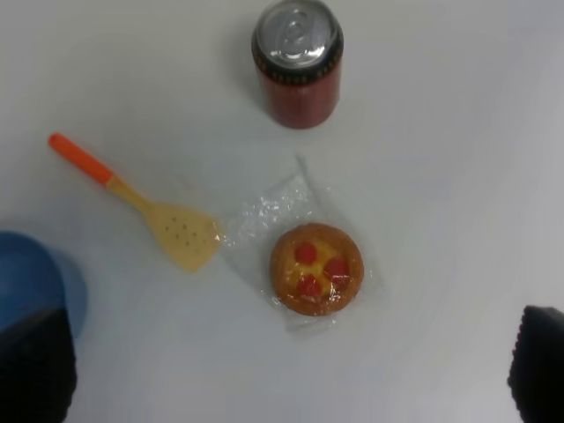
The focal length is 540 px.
(1) Do you know how wide the pastry is, in cm? A rough figure will do.
Solution: 7 centimeters
(2) What's the depth of the pastry in this frame, in cm? A rough figure will do.
Solution: 41 centimeters
